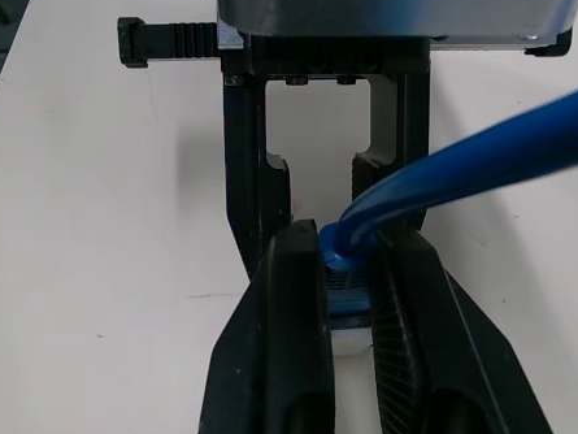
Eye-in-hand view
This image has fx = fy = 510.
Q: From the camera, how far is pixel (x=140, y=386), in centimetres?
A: 13.6 centimetres.
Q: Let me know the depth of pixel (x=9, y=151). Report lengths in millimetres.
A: 174 millimetres.
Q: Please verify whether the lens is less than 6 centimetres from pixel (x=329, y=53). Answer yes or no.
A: No.
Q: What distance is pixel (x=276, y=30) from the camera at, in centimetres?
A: 6.2 centimetres.
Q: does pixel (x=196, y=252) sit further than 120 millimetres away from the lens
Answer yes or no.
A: Yes.
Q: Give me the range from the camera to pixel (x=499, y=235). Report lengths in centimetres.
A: 16.1 centimetres.
